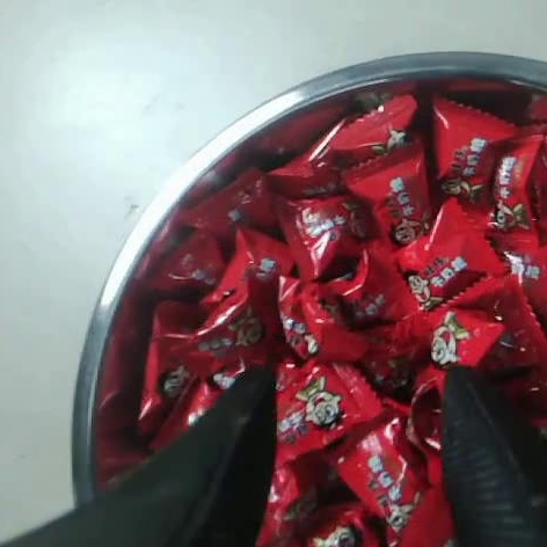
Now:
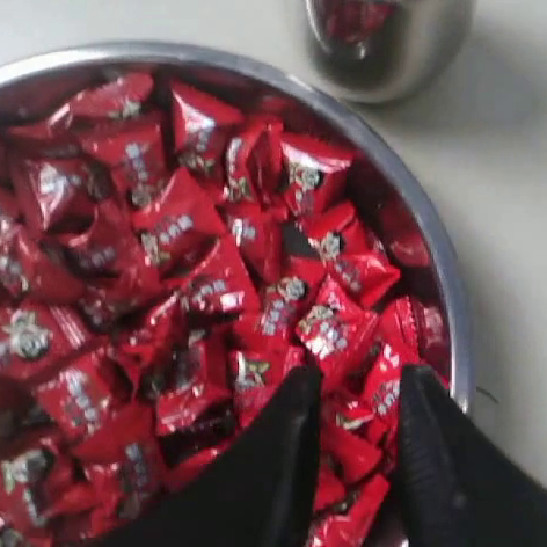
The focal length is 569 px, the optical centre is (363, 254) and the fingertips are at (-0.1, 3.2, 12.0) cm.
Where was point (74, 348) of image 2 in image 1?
[366, 414]
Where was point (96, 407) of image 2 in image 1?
[399, 486]
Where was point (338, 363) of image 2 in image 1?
out of view
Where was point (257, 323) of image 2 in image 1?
out of view
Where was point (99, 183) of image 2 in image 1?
[360, 220]
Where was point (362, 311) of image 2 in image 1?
out of view
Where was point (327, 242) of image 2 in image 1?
out of view
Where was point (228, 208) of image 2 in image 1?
[500, 238]
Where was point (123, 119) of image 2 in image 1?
[386, 151]
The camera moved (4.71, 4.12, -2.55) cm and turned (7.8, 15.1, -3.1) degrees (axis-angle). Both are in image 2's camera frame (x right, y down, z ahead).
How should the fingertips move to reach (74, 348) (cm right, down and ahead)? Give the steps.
Same point in image 1: (366, 414)
Lens distortion: small
With the camera's turn undone = (366, 414) rotated by (-7.8, -15.1, 3.1) degrees = (197, 505)
Parallax in y = 505 - 348 = 157 px
Pixels from centre = 505 - 254 = 251 px
Depth = (focal length · move down - pixels from centre · move ahead) / parallax = (569 · 4.12 - 251 · (-2.55)) / 157 = (2344.28 - (-640.05)) / 157 = 2984.33 / 157 = 19.0 cm
Right of the camera ≈ -9.5 cm
Down from the camera ≈ 3.1 cm
Offset = (right, down, depth) - fingertips = (-9.5, 3.1, 19.0) - (-0.1, 3.2, 12.0) = (-9.4, -0.1, 7.0) cm
Is that point where the fingertips would close? no
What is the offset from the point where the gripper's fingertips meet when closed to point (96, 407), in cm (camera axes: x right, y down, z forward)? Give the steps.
Same point in image 1: (399, 486)
Lens distortion: small
With the camera's turn undone = (399, 486) rotated by (-7.8, -15.1, 3.1) degrees = (228, 587)
Parallax in y = 587 - 407 = 180 px
Pixels from centre = 587 - 254 = 333 px
Depth = (focal length · move down - pixels from centre · move ahead) / parallax = (569 · 4.12 - 333 · (-2.55)) / 180 = (2344.28 - (-849.15)) / 180 = 3193.43 / 180 = 17.7 cm
Right of the camera = (x - centre x) · depth / focal length = (96 - 363) · 17.7 / 569 = -8.3 cm
Down from the camera = (y - centre y) · depth / focal length = (407 - 254) · 17.7 / 569 = 4.8 cm
Offset = (right, down, depth) - fingertips = (-8.3, 4.8, 17.7) - (-0.1, 3.2, 12.0) = (-8.2, 1.6, 5.7) cm
Is that point where the fingertips would close? no
